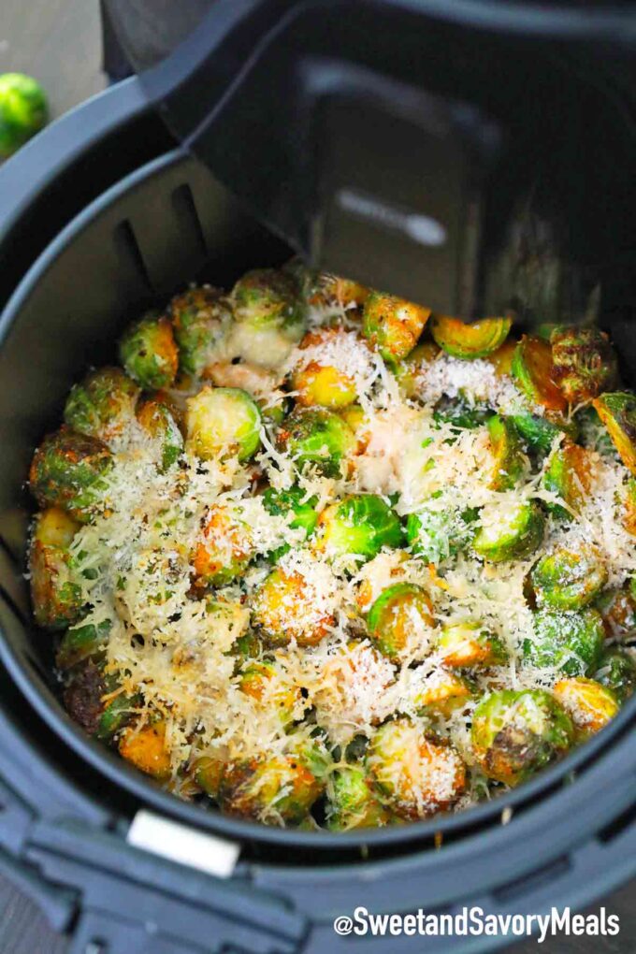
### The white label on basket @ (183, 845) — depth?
37.9 cm

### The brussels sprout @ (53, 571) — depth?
47.3 cm

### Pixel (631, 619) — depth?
48.4 cm

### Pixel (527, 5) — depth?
33.5 cm

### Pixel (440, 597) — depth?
47.9 cm

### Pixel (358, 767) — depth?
45.7 cm

